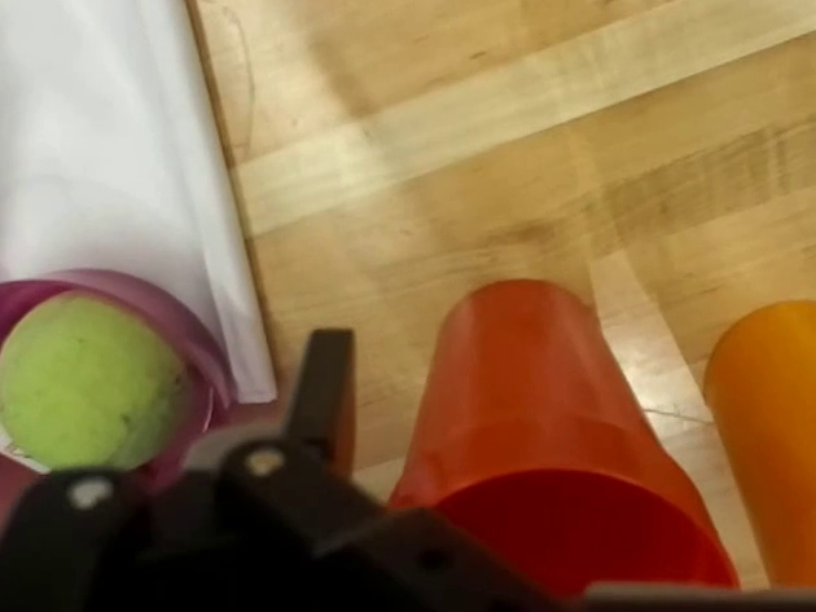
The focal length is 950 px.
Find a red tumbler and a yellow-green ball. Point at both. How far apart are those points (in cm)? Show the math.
Red tumbler: at (540, 465), depth ~ 22.2 cm
Yellow-green ball: at (91, 374), depth ~ 29.8 cm
Offset in the image plane ~ 13.4 cm
Depth offset = 29.8 - 22.2 = 7.6 cm
Total distance = sqrt(offset in the image plane**2 + depth offset**2) = sqrt(13.4**2 + 7.6**2) = 15.4 cm
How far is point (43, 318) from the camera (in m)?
0.31
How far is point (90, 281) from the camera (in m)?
0.33
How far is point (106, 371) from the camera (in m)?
0.30
